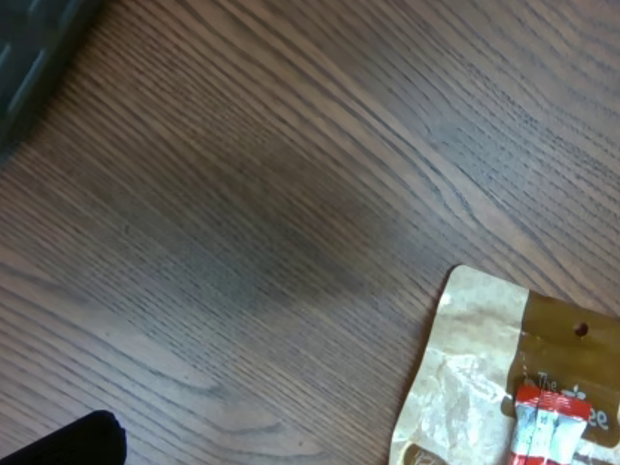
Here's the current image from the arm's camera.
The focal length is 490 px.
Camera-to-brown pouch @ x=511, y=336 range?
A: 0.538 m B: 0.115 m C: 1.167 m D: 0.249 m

D

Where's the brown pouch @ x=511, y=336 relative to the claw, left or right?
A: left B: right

B

